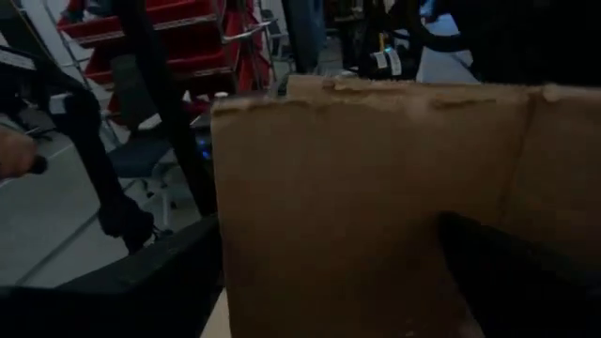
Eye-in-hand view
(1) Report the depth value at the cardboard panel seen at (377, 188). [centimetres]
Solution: Approx. 9.9 cm.
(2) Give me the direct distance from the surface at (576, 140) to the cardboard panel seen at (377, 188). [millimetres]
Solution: Approx. 57 mm.
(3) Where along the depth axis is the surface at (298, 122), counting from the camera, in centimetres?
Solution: Approx. 9.2 cm.
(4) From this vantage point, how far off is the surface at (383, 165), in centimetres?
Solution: Approx. 9.7 cm.
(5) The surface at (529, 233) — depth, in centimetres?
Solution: Approx. 9.8 cm.
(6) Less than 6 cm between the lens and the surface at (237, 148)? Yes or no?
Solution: No.
